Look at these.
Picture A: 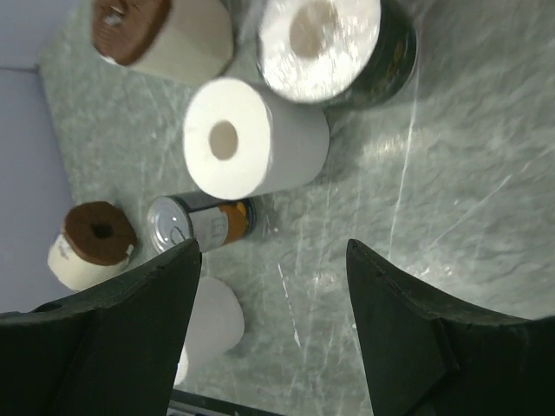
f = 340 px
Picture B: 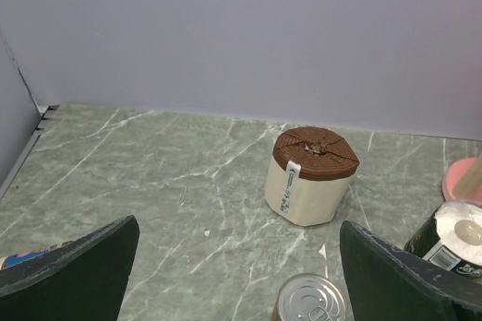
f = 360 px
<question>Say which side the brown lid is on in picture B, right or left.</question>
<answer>Right</answer>
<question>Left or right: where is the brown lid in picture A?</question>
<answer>Left</answer>
